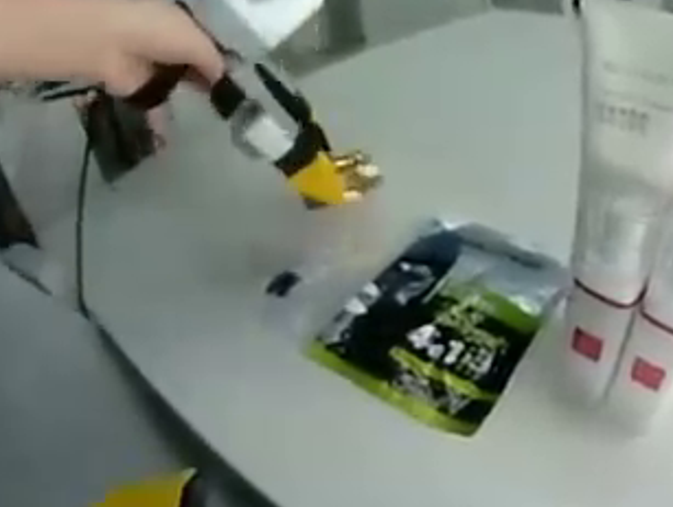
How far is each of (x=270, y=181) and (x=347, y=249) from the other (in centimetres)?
15.6

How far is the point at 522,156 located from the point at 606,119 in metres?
0.27

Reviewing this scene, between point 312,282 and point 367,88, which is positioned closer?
point 312,282

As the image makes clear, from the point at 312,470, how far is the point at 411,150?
0.34 m

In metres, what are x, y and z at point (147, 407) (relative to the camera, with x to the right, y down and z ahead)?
(-0.132, 0.099, 0.285)

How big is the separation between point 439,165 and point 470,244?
5.17 inches

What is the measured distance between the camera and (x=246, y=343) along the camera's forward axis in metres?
0.30

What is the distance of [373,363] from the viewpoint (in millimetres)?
264

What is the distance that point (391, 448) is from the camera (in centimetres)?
21.9

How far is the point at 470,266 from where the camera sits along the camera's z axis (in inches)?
12.15

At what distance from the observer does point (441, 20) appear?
249.3cm

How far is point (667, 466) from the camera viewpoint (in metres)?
0.17

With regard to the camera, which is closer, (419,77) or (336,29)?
(419,77)

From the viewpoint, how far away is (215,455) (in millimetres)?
246

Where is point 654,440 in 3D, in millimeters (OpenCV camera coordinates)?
(155, 95, 180)

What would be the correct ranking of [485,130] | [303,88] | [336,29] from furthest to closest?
[336,29], [303,88], [485,130]

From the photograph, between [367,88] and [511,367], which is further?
[367,88]

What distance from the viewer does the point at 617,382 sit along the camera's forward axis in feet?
0.57

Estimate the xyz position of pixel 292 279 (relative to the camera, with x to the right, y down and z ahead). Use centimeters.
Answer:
(-3.2, 1.9, 34.1)

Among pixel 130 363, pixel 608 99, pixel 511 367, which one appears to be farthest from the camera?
pixel 130 363

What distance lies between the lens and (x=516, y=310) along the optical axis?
0.879ft

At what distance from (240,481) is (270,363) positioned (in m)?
0.08
